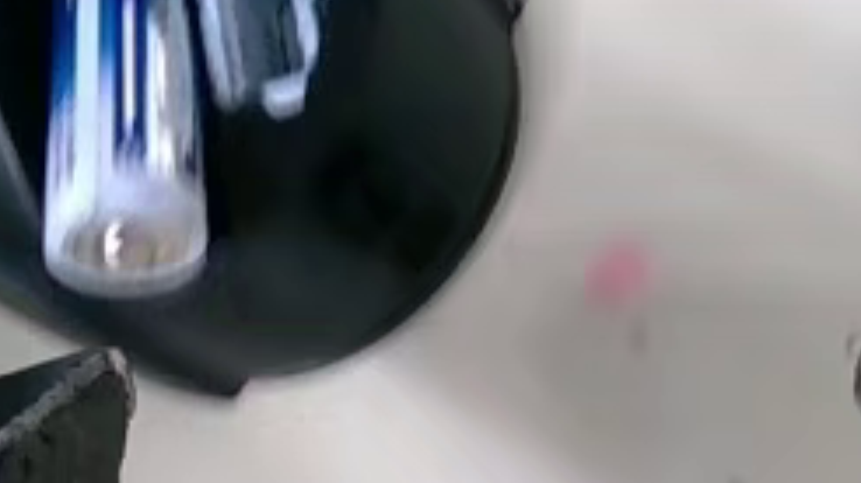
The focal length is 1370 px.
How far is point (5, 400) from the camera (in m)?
0.085
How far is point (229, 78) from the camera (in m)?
0.122
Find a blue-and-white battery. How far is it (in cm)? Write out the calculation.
Pixel: (124, 187)
Edge pixels: (50, 77), (194, 77)
Span in pixels = 194 - 50 = 144 px
Real span ≈ 1.3 cm
Depth = focal length * real span / span in pixels = 1370 * 1.3 / 144 = 12.4 cm
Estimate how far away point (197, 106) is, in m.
0.122
